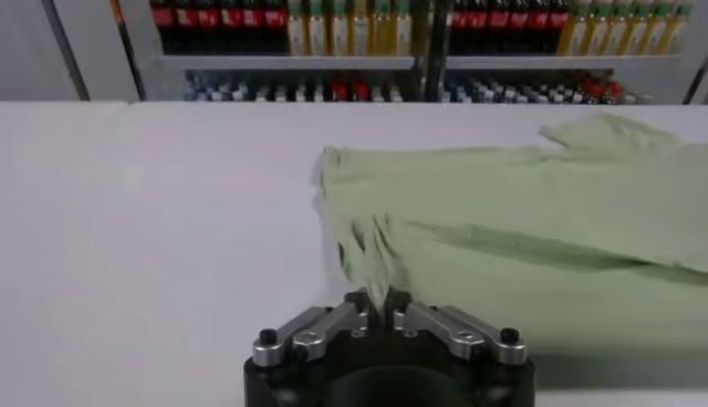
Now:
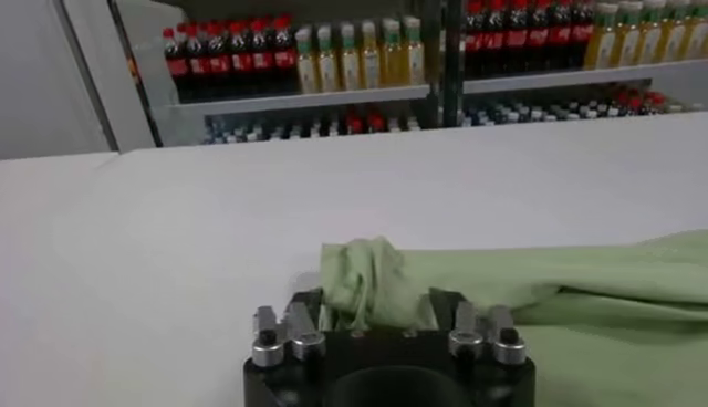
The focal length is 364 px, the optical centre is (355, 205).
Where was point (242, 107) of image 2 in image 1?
[230, 64]
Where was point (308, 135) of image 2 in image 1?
[293, 98]
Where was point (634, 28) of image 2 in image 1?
[603, 20]
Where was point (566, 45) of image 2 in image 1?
[543, 31]
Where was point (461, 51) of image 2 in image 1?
[447, 27]
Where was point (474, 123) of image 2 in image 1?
[452, 98]
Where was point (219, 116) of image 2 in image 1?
[202, 71]
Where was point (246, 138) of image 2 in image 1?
[231, 97]
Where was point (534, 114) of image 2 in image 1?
[508, 93]
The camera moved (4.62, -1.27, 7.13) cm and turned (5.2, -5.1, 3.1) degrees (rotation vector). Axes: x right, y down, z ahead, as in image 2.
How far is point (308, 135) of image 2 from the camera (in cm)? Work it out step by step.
Same point in image 1: (293, 98)
Lens distortion: small
With the camera's turn undone = (293, 98) rotated by (-5.2, 5.1, -3.1) degrees = (322, 137)
Disparity in x = 322 - 308 = 14 px
Pixels from centre = 322 - 355 = -33 px
Depth = (focal length × move right - pixels from centre × move ahead) / disparity = (364 × 4.62 - (-33) × 7.13) / 14 = (1681.68 - (-235.29)) / 14 = 1916.97 / 14 = 136.9 cm
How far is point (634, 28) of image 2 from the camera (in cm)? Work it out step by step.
Same point in image 1: (603, 20)
Lens distortion: small
With the camera's turn undone = (603, 20) rotated by (-5.2, 5.1, -3.1) degrees = (631, 35)
Disparity in y = 35 - 28 = 7 px, too small to triangulate
Depth by eye ≈ 115.7 cm
